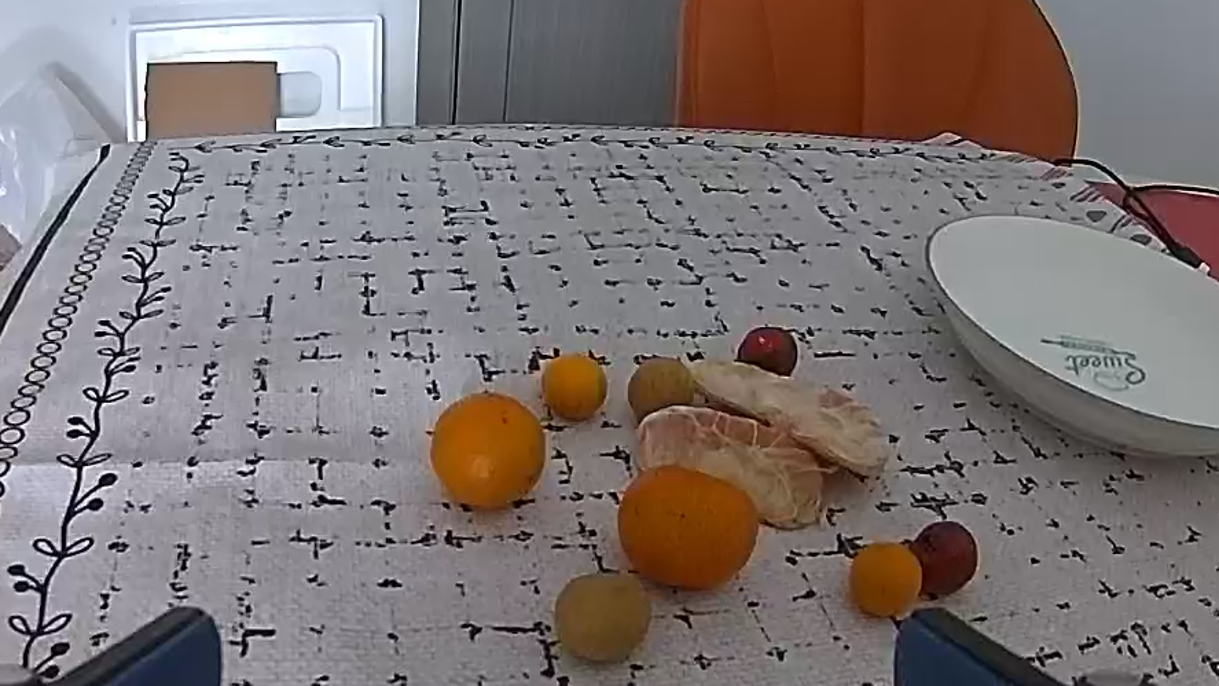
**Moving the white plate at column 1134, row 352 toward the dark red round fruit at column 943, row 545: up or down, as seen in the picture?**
down

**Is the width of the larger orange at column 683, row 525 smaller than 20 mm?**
no

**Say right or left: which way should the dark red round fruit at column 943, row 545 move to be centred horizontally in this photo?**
left

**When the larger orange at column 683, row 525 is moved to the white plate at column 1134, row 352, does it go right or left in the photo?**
right

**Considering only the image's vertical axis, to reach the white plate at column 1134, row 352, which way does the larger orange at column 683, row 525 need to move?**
up

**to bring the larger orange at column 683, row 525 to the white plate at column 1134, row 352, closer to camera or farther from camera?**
farther

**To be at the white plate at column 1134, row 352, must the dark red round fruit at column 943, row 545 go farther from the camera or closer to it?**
farther

